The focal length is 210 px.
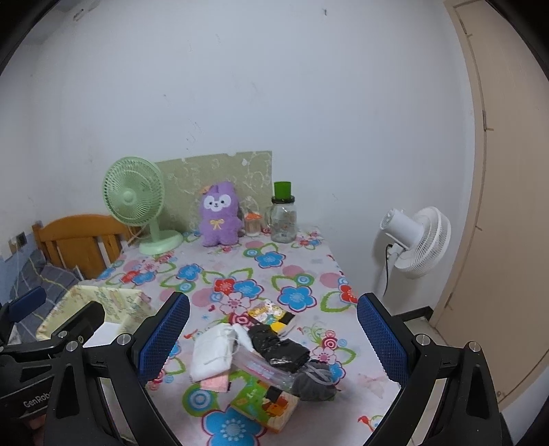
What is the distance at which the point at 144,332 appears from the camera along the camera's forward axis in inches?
2.74

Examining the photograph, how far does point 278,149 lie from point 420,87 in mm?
731

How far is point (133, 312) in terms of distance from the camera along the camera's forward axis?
256mm

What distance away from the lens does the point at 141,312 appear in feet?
0.904

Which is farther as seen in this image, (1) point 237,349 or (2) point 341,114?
(2) point 341,114

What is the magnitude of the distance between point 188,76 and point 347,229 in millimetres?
867

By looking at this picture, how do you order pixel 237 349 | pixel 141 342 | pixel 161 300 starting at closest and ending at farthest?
pixel 141 342, pixel 237 349, pixel 161 300

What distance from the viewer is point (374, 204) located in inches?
31.39

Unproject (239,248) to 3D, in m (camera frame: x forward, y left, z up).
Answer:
(0.653, 0.104, -0.042)

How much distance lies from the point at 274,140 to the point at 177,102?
0.393 meters

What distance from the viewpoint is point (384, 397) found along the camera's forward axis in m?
0.200

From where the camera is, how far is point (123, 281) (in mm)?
476

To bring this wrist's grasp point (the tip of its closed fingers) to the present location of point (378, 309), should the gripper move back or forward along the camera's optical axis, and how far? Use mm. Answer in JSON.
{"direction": "back", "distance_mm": 40}

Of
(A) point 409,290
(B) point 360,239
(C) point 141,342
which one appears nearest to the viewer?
(C) point 141,342

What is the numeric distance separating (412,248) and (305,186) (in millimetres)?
465

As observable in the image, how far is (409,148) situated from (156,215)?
99.5 cm

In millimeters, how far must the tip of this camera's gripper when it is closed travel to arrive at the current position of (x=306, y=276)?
387

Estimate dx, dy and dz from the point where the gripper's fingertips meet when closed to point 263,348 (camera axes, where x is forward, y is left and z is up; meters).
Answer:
(0.140, 0.014, -0.124)

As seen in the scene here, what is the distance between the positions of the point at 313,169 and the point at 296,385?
2.235 ft

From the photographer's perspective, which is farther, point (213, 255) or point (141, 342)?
point (213, 255)

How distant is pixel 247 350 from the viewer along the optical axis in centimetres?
28.4

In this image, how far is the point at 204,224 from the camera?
0.662m

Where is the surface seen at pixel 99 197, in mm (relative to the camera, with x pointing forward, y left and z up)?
(701, 776, 171)

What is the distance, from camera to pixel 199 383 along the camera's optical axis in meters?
0.244

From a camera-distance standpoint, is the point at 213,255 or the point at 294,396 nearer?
the point at 294,396

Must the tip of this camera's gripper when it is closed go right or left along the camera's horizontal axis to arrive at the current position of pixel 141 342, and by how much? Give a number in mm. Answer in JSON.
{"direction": "left", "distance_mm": 53}

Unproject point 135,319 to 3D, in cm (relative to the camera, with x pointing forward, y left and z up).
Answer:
(25.4, 21.1, -12.9)
